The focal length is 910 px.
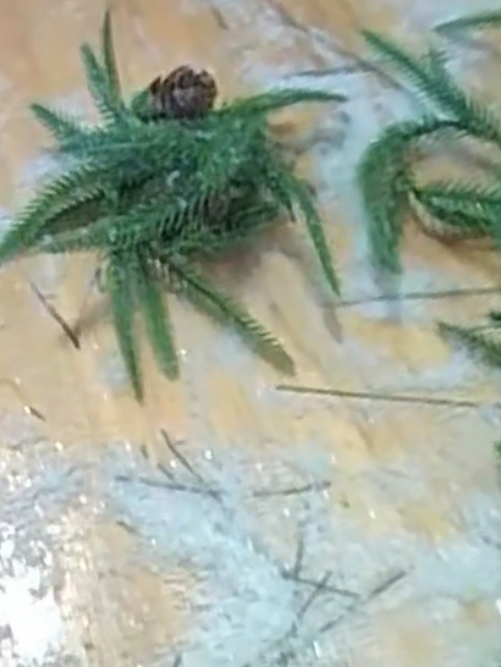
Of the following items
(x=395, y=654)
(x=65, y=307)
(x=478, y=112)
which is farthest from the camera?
(x=478, y=112)

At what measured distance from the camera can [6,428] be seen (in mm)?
317

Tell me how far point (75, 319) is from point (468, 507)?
0.522ft

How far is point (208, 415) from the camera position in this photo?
1.077 feet

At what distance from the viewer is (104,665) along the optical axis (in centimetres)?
27.6

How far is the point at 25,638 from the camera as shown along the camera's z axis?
0.910ft

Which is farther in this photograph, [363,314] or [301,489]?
[363,314]

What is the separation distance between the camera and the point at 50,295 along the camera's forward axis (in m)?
0.351

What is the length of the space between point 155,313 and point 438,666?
157 mm

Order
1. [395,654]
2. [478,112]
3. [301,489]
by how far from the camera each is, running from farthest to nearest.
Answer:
1. [478,112]
2. [301,489]
3. [395,654]

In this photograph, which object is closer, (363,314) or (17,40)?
(363,314)

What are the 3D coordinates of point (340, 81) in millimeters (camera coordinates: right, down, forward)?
(43, -122, 442)

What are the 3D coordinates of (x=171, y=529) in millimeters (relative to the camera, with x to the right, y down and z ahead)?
(-26, 65, 300)

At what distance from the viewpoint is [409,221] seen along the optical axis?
393mm

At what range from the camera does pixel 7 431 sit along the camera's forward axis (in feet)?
1.041

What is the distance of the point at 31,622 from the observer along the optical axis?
0.922ft

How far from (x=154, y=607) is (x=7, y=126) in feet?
0.741

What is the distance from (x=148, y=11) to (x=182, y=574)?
0.292 metres

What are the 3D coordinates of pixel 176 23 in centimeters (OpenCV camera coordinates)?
(-3.8, -15.7, 45.3)

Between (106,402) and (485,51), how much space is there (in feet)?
0.904

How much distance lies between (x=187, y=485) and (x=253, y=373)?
5.3 centimetres

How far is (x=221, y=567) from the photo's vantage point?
29.5 cm
